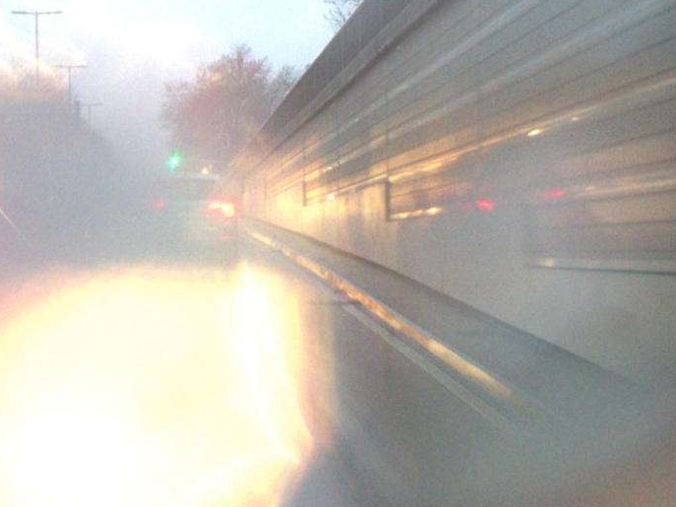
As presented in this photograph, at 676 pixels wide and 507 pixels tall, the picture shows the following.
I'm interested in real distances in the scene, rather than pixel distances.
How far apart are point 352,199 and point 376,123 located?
2415 mm

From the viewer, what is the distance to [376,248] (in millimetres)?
22447

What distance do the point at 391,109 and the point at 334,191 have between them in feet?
24.9

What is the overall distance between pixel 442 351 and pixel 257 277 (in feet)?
38.3

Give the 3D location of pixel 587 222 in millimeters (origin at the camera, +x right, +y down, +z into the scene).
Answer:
(1798, -215, 11686)

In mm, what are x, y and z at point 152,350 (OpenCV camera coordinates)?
(-2837, 1418, 24189)

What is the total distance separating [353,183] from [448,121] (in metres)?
8.29

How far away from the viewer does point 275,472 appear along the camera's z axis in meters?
8.11

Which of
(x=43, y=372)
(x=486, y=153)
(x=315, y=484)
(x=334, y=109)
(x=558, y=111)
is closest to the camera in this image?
(x=315, y=484)

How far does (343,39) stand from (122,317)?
700 cm

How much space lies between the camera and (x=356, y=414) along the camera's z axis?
32.6 ft

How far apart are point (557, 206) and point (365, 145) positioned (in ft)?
39.0

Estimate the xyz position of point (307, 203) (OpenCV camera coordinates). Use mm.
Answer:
(-629, -989, 33027)

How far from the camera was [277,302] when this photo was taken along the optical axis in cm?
2442

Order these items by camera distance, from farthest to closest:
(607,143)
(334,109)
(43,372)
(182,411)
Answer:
(43,372) → (334,109) → (182,411) → (607,143)

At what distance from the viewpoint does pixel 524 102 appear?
1348 cm

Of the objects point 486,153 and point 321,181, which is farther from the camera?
point 321,181

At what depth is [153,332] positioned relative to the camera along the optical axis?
24.2m

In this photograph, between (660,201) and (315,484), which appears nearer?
(315,484)

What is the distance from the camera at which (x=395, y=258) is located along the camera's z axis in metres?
20.6

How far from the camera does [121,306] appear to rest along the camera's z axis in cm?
2427

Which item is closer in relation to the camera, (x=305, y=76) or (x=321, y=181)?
(x=321, y=181)

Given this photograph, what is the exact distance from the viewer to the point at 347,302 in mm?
18172
